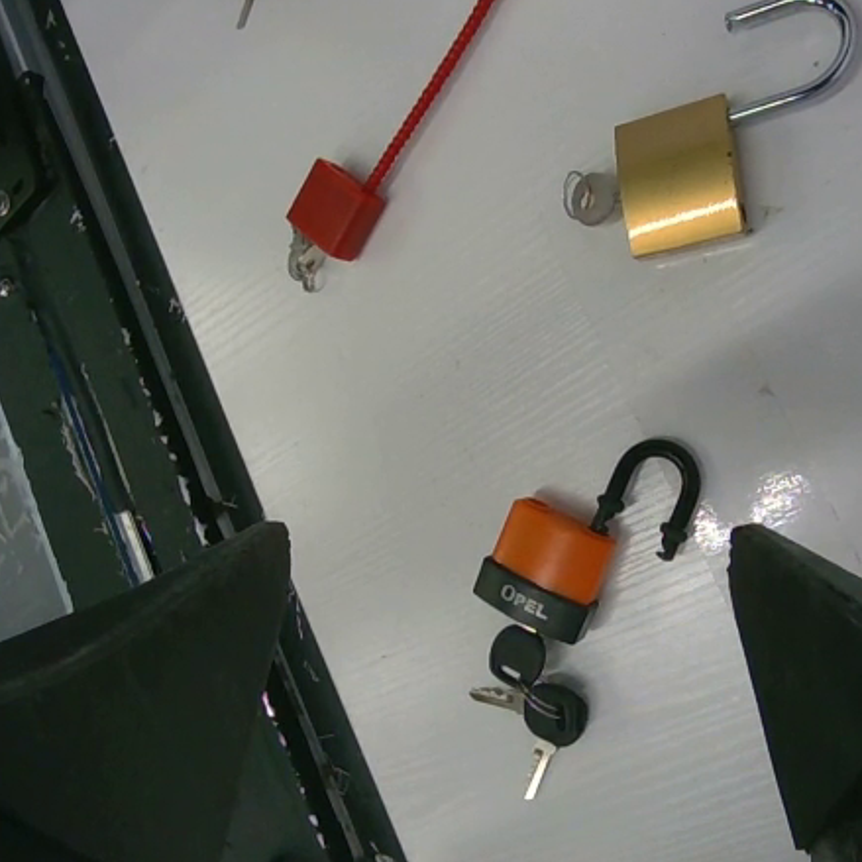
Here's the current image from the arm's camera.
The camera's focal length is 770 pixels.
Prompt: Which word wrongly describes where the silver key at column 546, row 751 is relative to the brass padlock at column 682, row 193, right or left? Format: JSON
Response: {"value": "right"}

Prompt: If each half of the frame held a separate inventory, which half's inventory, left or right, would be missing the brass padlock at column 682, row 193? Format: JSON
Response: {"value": "left"}

